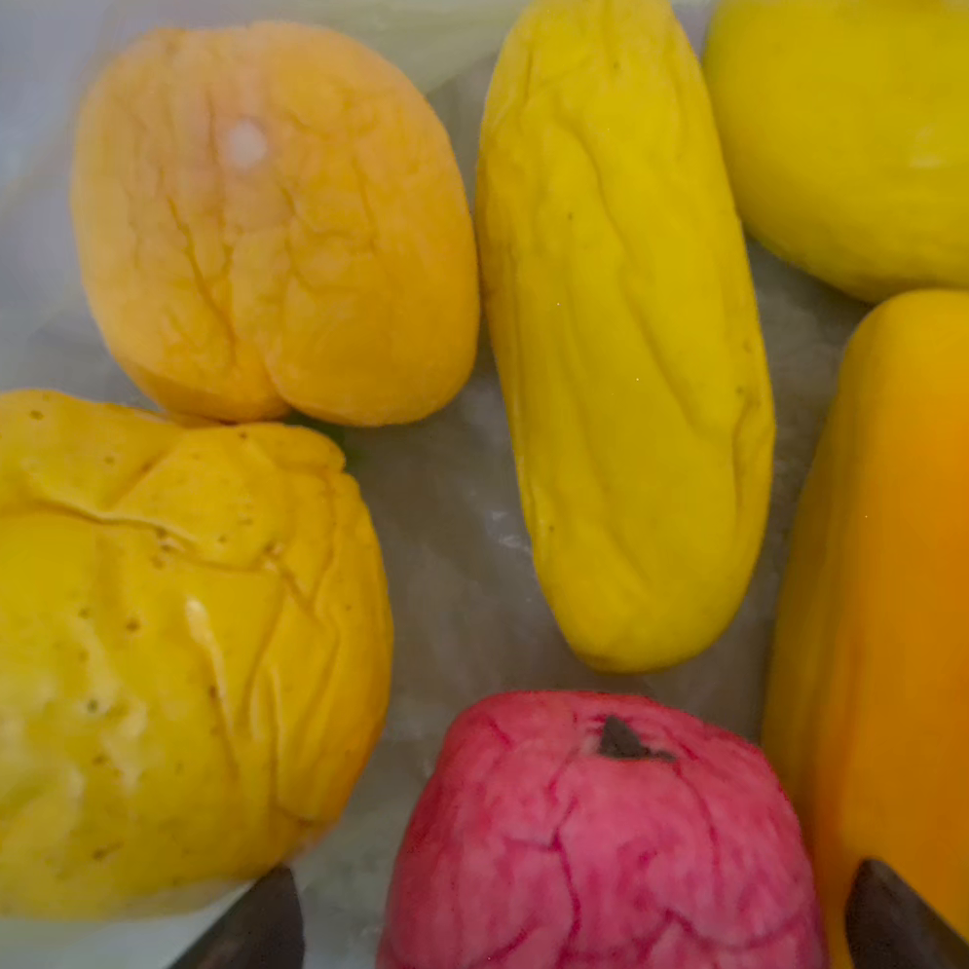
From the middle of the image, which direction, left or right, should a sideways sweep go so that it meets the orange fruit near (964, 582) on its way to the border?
right
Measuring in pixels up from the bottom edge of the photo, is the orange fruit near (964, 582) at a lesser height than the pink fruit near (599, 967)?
no
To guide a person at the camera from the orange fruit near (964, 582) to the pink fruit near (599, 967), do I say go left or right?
left
